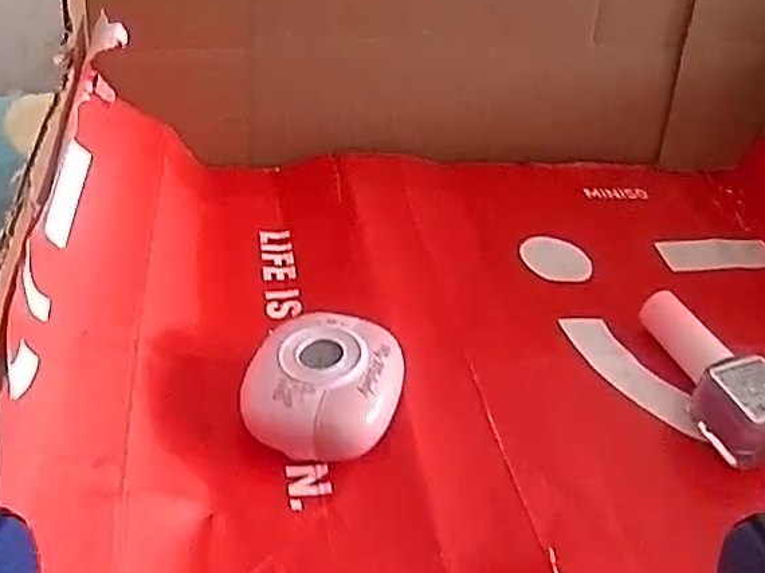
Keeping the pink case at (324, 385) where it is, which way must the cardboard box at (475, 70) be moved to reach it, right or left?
Left
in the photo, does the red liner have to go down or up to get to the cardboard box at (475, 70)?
Up
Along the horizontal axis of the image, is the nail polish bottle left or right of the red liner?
Right
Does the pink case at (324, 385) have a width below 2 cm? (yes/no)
No
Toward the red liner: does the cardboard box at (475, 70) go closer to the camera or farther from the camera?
Closer
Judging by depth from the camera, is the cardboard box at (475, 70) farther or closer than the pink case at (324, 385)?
Farther
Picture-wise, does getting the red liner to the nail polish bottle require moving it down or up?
Up
